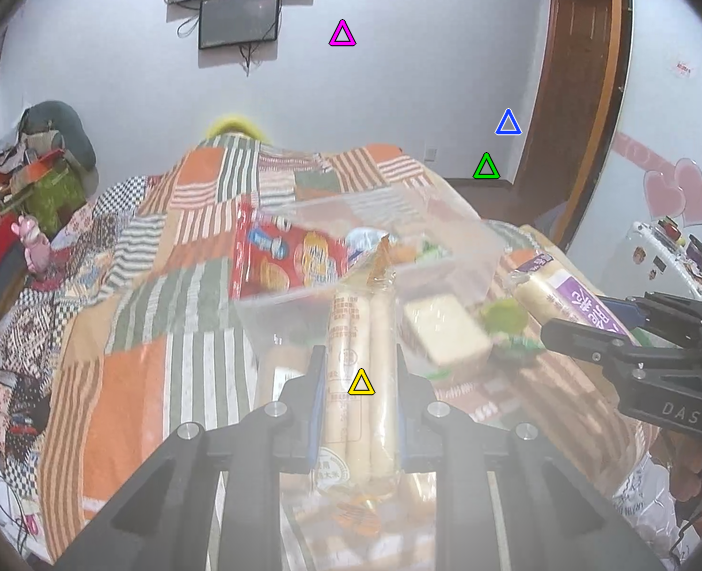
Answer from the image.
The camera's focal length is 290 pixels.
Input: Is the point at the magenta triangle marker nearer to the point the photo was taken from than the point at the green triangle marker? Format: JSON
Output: {"answer": true}
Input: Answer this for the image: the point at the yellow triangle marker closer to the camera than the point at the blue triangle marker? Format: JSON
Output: {"answer": true}
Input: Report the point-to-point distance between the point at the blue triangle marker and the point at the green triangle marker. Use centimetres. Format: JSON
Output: {"answer_cm": 41.7}
